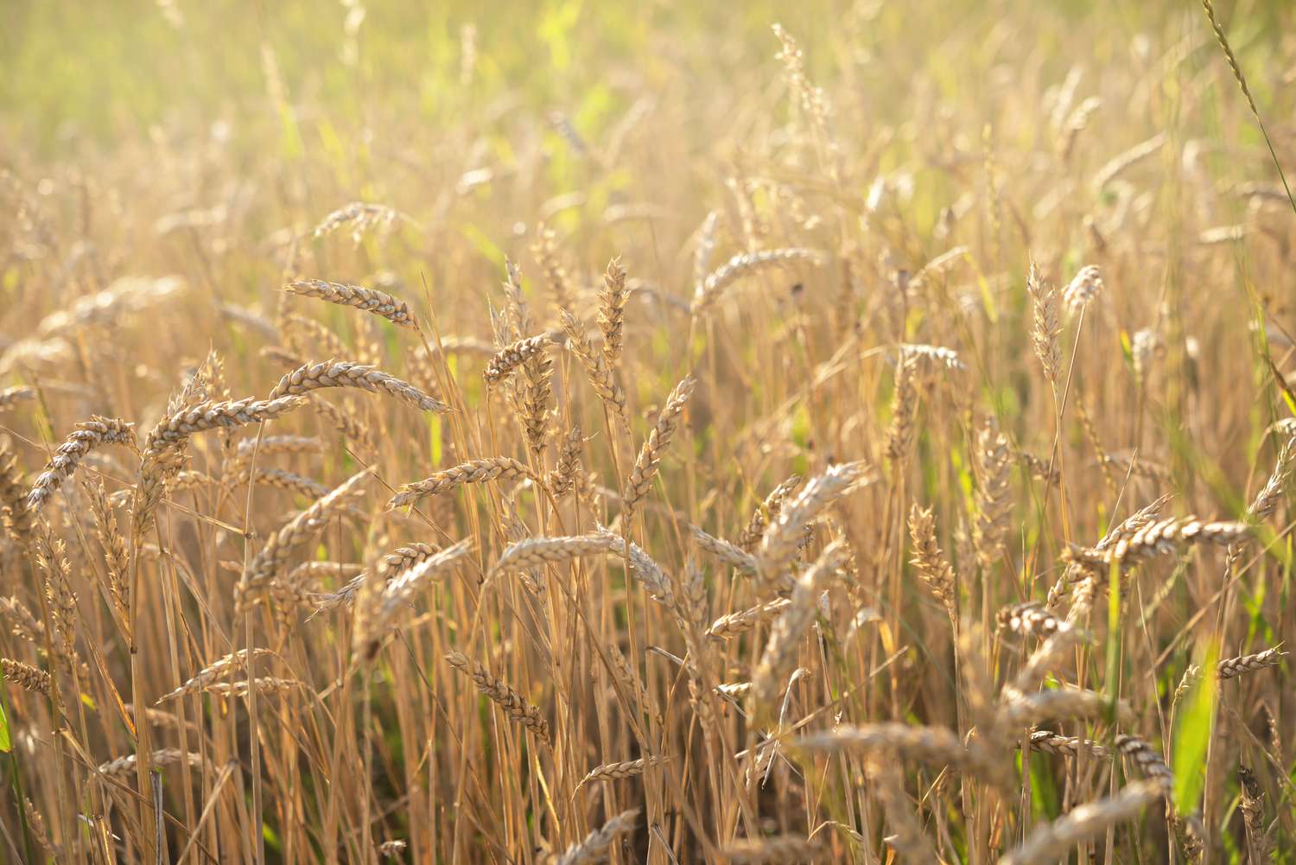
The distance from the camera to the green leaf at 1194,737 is 58.7 centimeters.
